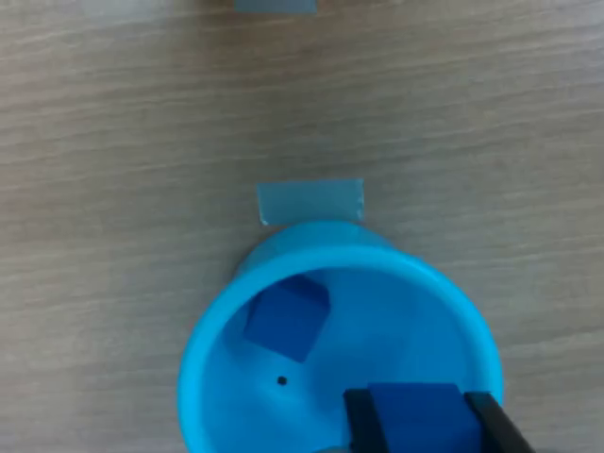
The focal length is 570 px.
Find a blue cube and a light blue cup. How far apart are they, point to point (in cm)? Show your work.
Blue cube: at (288, 313), depth ~ 21.5 cm
Light blue cup: at (401, 325), depth ~ 24.3 cm
Gap across the image ~ 4.8 cm
Depth gap = 24.3 - 21.5 = 2.8 cm
Straight-line distance = sqrt(gap across the image**2 + depth gap**2) = sqrt(4.8**2 + 2.8**2) = 5.6 cm
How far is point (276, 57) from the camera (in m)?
0.225
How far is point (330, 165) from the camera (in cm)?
23.6
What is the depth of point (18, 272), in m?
0.242
